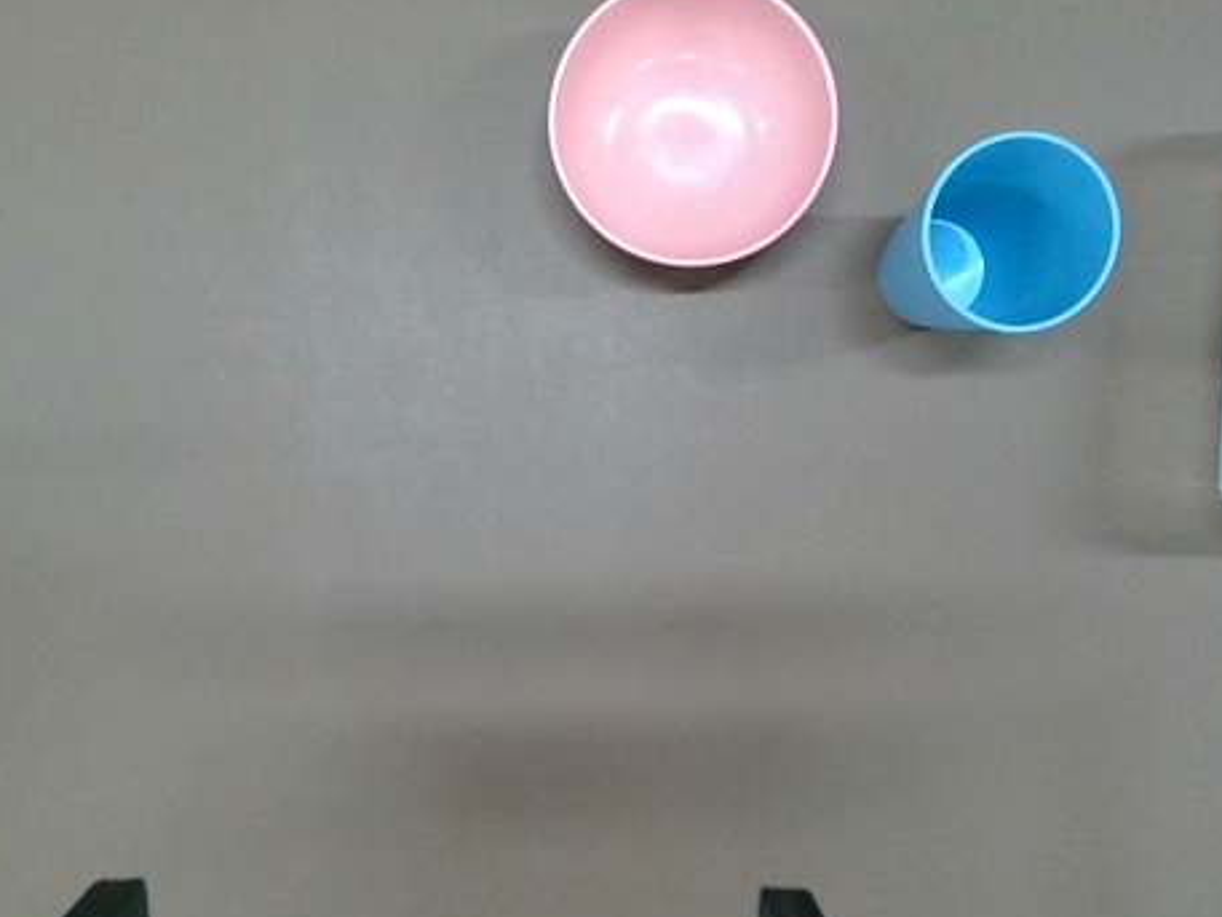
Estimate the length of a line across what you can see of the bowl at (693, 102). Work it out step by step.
Real size ~ 13.6 cm
Edges: (549, 118), (835, 118)
Size in the image = 835 - 549 = 286 px
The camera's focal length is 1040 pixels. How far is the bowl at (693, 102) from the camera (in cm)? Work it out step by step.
Depth = focal length * real size / size in the image = 1040 * 13.6 / 286 = 49.5 cm
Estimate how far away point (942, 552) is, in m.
0.553
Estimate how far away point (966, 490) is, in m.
0.550
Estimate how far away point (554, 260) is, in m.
0.545
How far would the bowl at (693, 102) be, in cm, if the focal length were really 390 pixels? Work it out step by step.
Depth = focal length * real size / size in the image = 390 * 13.6 / 286 = 18.5 cm
